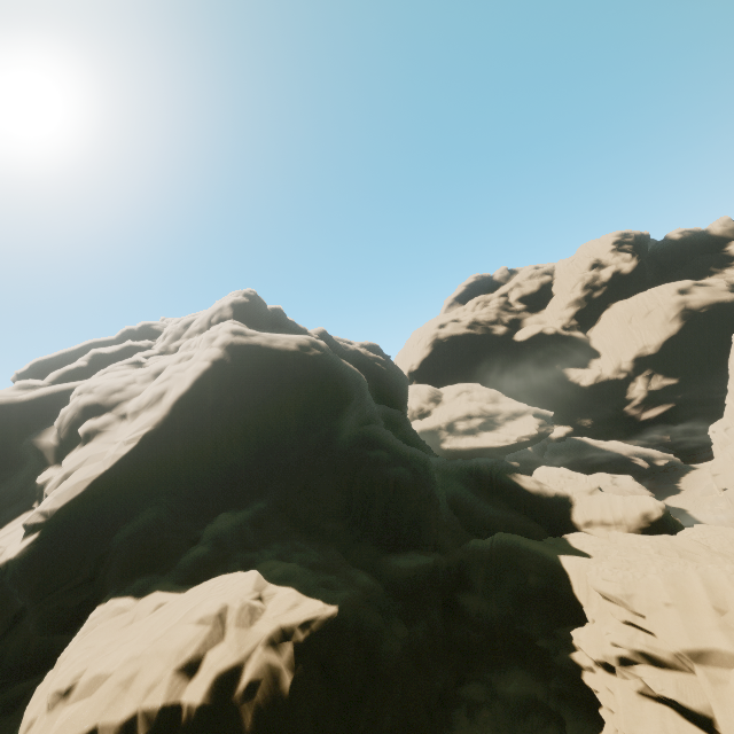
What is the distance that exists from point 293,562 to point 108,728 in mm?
7777

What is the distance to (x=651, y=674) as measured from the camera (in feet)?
33.2

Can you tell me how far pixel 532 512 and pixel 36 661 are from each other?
33.2m

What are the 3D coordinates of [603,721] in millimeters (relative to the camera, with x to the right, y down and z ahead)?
(6982, 10465, 10820)

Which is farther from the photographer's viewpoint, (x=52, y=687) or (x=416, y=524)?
(x=416, y=524)

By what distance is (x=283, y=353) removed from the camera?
27875 mm

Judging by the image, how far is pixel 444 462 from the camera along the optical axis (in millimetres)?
35219

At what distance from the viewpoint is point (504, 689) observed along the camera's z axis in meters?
13.5

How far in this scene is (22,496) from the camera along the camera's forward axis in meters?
21.3

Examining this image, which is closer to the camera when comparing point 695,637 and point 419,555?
point 695,637

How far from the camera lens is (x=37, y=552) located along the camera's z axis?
15195 millimetres

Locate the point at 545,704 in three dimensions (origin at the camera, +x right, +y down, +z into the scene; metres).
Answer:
(5.99, 11.35, 12.33)

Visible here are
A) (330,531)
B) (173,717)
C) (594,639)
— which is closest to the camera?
(173,717)

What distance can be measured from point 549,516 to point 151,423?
32.7 metres

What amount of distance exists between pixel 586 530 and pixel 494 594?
1767 centimetres

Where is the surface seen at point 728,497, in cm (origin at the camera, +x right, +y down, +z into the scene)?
(4461, 1605, 4525)

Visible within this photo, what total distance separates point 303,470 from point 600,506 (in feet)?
83.2

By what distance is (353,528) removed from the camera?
2202 centimetres

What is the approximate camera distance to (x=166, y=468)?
20.3 m

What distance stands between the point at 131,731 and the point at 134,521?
9396 mm

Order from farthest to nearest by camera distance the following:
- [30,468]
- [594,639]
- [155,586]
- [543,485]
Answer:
[543,485] > [30,468] > [155,586] > [594,639]

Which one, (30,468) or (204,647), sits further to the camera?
(30,468)

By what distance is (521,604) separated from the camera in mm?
16188
